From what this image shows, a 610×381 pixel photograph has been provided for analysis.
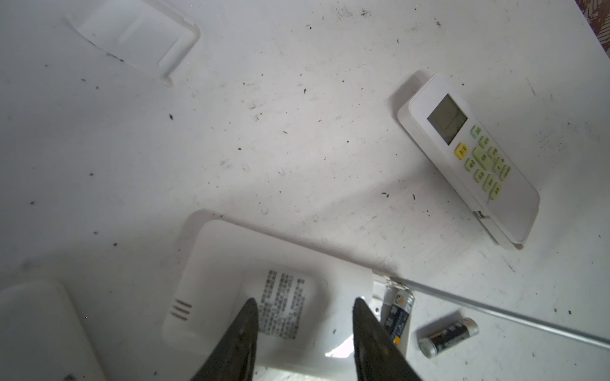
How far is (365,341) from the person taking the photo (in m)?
0.075

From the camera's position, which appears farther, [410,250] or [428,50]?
[428,50]

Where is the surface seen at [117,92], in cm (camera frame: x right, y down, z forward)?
(-9.9, -4.7, 11.4)

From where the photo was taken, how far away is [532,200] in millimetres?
170

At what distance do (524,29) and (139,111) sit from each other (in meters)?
0.402

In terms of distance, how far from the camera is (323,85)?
15.2 cm

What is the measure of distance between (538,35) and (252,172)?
15.15 inches

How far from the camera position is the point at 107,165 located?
106mm

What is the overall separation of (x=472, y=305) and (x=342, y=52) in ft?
0.651

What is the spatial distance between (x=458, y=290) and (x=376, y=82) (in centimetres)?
15.6

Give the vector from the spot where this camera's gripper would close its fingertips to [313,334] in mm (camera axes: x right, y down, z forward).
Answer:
(5, 16, 9)

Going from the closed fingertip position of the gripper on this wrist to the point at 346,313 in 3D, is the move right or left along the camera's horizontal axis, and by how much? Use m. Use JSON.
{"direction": "right", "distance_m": 0.023}

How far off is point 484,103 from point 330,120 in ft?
0.542

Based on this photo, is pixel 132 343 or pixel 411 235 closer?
pixel 132 343

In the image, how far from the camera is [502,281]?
0.166m

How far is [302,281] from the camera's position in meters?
0.106

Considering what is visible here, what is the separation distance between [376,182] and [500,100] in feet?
0.576

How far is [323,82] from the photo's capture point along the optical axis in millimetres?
153

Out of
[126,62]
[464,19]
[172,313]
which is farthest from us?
[464,19]

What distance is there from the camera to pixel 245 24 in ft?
0.475

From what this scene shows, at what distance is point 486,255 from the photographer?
6.57 inches

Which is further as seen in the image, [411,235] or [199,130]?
[411,235]

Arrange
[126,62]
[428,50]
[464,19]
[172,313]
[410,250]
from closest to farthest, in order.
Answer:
[172,313] → [126,62] → [410,250] → [428,50] → [464,19]

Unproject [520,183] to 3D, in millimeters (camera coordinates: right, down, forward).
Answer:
(173, -2, 170)

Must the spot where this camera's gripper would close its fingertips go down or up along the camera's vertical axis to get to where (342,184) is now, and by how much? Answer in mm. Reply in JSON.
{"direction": "up", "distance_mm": 52}

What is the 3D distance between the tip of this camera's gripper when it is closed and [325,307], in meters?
0.018

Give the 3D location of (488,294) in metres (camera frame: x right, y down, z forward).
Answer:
(0.138, 0.076, 0.160)
